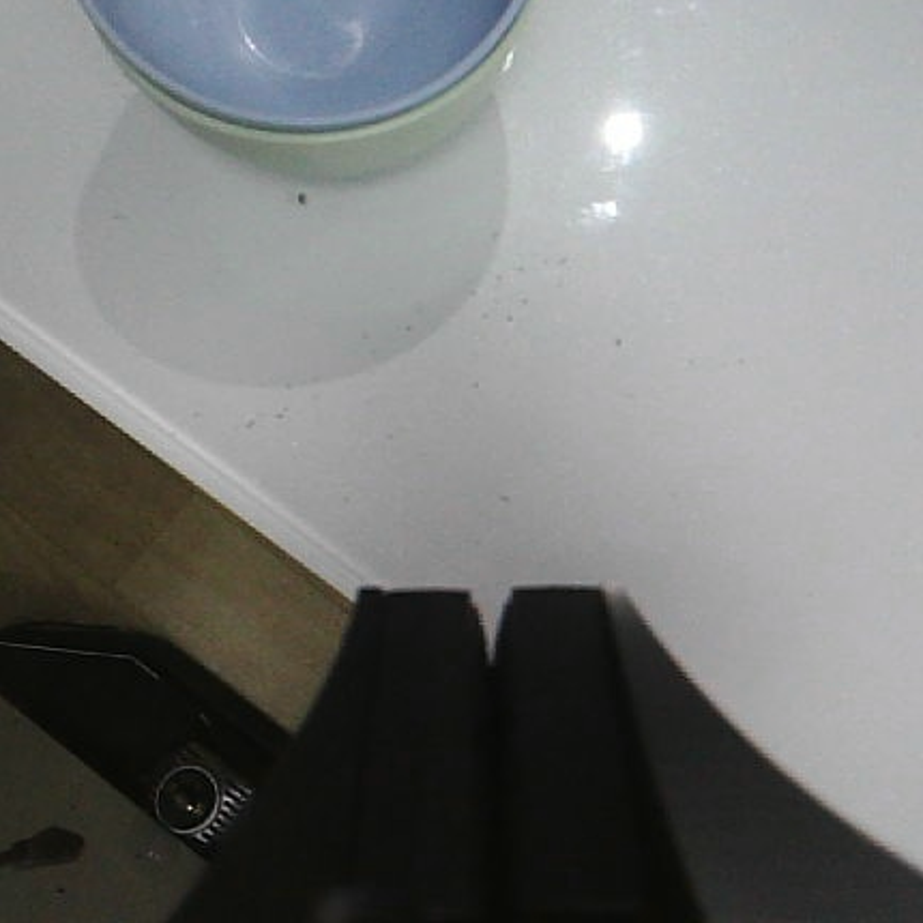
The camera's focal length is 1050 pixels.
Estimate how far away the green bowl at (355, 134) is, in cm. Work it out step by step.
Real size ≈ 11.3 cm
Edges: (99, 33), (509, 33)
Size in the image = 509 − 99 = 410 px
Distance = focal length × real size ÷ size in the image = 1050 × 11.3 ÷ 410 = 28.9 cm
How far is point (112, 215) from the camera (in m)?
0.348
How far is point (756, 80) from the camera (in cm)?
36.2
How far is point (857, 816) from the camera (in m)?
0.286
